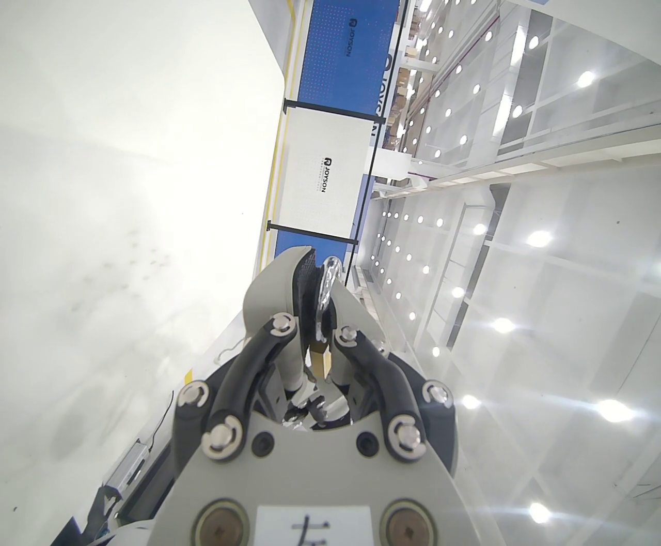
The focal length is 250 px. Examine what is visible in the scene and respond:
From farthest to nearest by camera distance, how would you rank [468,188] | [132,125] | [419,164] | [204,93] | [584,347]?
[419,164] → [468,188] → [584,347] → [204,93] → [132,125]

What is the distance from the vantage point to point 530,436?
537.1 cm

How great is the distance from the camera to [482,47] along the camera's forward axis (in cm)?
780.0

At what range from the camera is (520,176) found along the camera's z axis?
7043 millimetres

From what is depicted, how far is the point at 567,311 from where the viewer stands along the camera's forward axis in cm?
534.9

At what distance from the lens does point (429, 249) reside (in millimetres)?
9782

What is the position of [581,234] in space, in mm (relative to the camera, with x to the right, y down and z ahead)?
(5944, -896, 5258)

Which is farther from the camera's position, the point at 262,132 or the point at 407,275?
the point at 407,275

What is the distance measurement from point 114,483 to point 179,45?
1927mm

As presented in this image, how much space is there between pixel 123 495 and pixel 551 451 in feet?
25.081

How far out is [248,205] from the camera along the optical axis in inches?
21.66

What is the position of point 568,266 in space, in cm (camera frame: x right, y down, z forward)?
(575.6, -19.3, 544.1)

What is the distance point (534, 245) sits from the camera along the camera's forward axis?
20.912 ft

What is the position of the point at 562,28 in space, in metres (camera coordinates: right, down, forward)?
(5.625, -5.747, 4.838)

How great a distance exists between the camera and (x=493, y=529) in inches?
206.69

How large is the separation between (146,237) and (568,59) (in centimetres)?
887.6

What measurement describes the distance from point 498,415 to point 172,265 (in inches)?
329.31

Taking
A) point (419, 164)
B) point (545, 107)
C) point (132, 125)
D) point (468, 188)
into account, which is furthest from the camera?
point (419, 164)

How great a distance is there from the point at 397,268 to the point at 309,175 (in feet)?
28.836

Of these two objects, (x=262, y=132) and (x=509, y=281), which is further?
(x=509, y=281)

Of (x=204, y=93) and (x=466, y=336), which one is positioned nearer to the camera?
(x=204, y=93)

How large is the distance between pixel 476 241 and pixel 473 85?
555.1 cm

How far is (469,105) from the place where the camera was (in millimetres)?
8379
